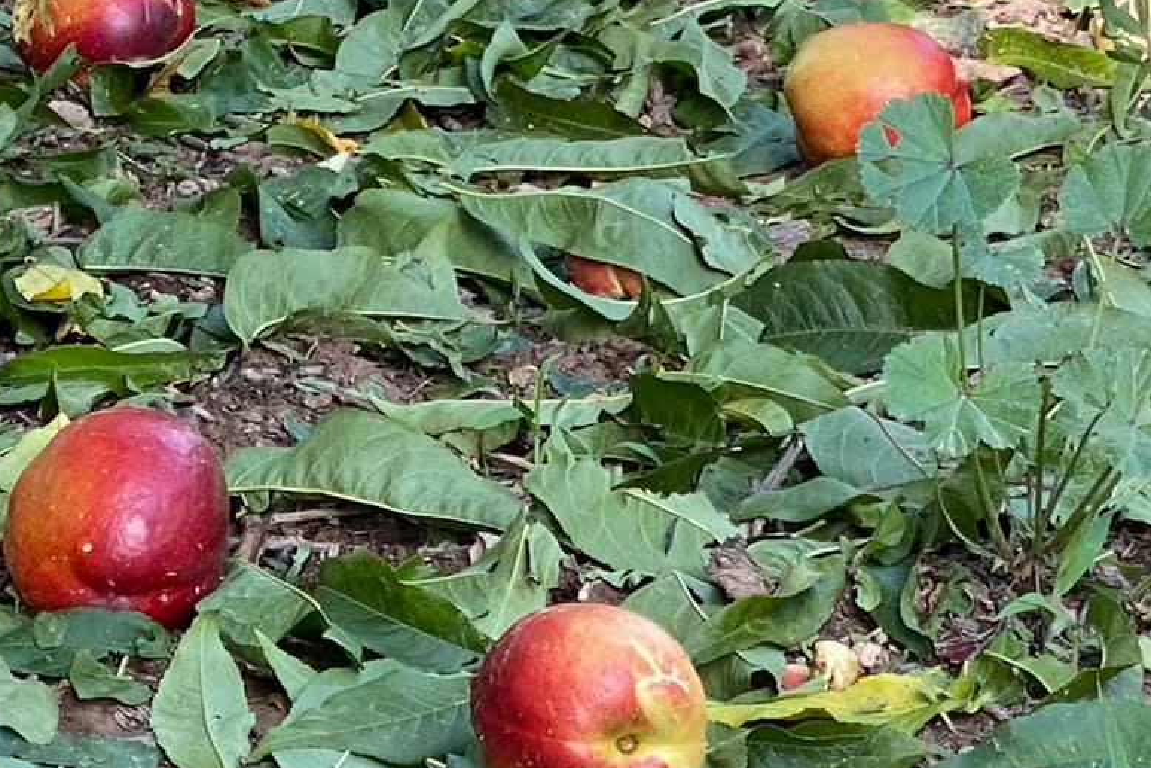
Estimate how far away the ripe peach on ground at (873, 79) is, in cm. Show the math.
Endpoints: (786, 106), (954, 59)
Physical size ≈ 20.0 cm
Apparent size = √((954 − 786)² + (106 − 59)²) = 174 px
Focal length ≈ 2890 px
Distance from the camera = focal length × physical size / apparent size = 2890 × 20.0 / 174 = 332.2 cm
